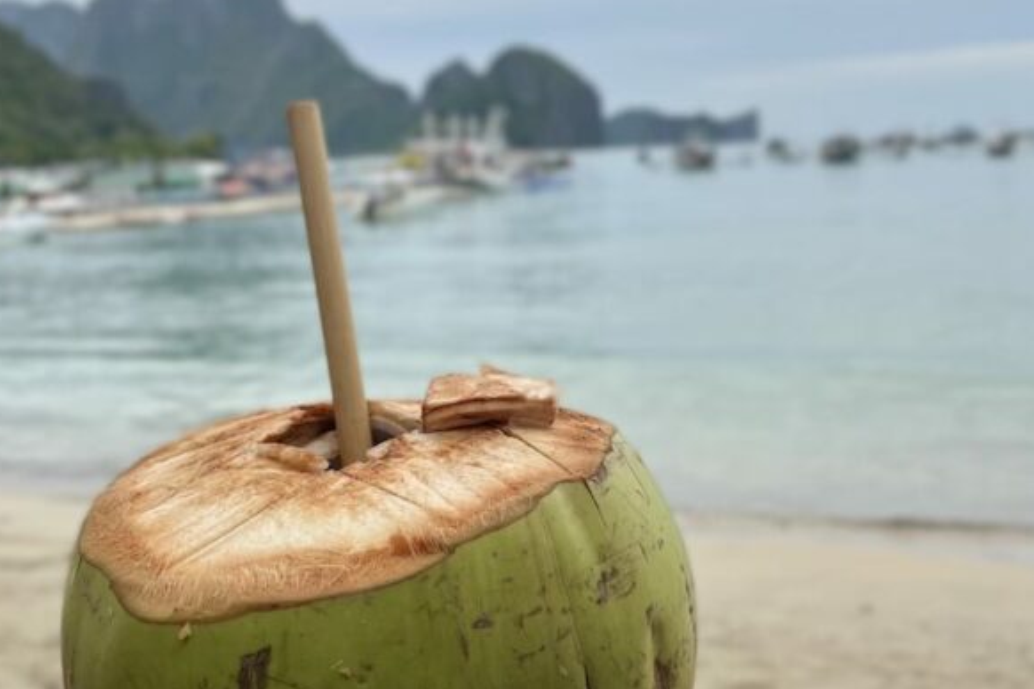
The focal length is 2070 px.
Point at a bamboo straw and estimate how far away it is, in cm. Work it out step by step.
Pixel: (331, 277)
Edge pixels: (302, 100), (356, 457)
Apparent size = sqrt((356 - 302)^2 + (457 - 100)^2) = 361 px
True size ≈ 11.4 cm
Distance = focal length * true size / apparent size = 2070 * 11.4 / 361 = 65.4 cm
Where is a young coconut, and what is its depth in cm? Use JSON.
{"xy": [377, 647], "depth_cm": 58.0}
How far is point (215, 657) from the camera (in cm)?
57.9
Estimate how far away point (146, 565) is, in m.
0.601
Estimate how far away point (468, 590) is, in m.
0.591
